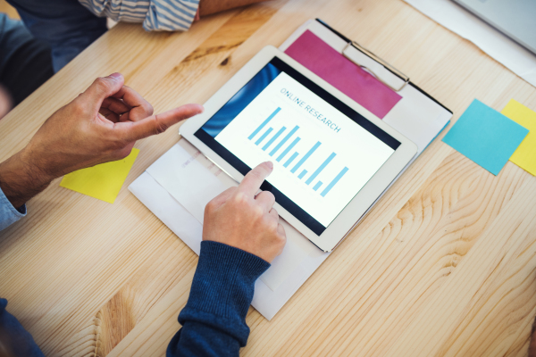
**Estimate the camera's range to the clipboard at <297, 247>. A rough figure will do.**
I'd estimate 0.41 m.

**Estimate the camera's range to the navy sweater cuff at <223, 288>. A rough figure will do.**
I'd estimate 0.37 m.

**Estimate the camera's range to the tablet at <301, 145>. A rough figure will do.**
I'd estimate 0.42 m.

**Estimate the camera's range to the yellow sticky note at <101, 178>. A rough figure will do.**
I'd estimate 0.45 m.

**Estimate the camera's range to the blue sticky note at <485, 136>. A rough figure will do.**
I'd estimate 0.45 m.

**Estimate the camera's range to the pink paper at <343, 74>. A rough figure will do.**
I'd estimate 0.47 m.

